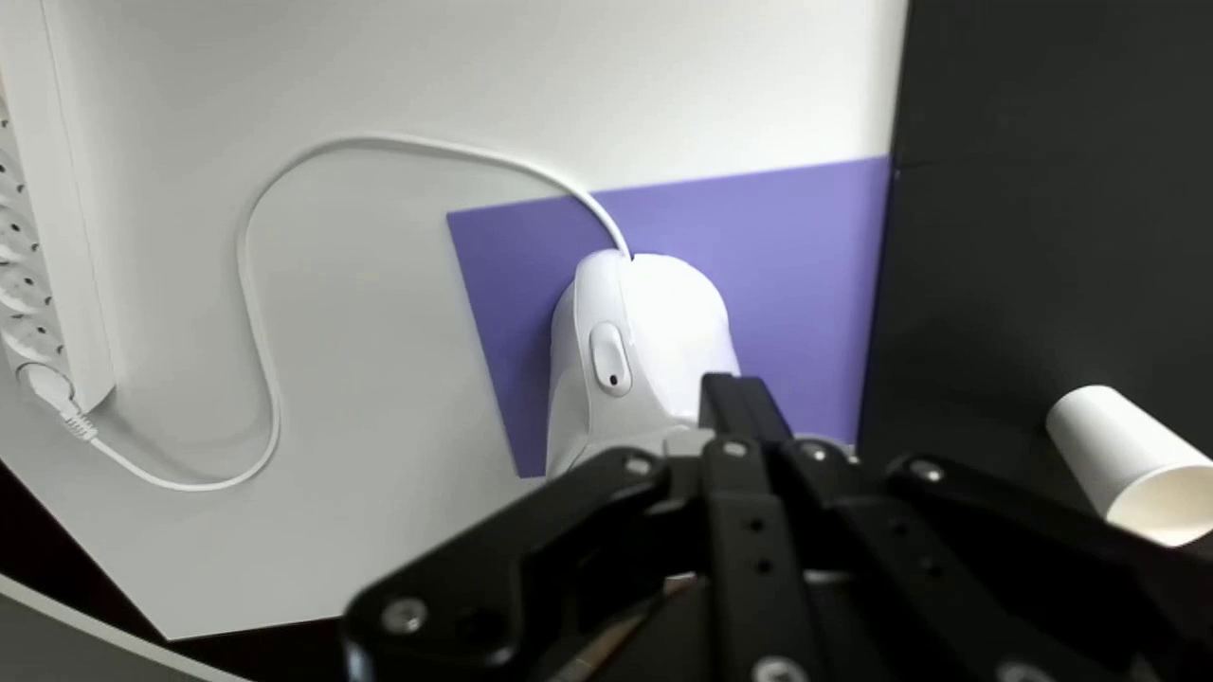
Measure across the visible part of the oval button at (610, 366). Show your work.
Real size ~ 3.8 cm
Edge pixels: (599, 324), (618, 396)
Apparent size = sqrt((618 - 599)**2 + (396 - 324)**2) = 74 px
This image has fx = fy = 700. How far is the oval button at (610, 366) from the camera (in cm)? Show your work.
Depth = focal length * real size / apparent size = 700 * 3.8 / 74 = 35.9 cm
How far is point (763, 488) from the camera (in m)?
0.112
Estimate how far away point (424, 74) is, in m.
0.435
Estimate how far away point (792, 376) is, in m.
0.565
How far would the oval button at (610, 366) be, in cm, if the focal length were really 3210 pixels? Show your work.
Depth = focal length * real size / apparent size = 3210 * 3.8 / 74 = 164.8 cm
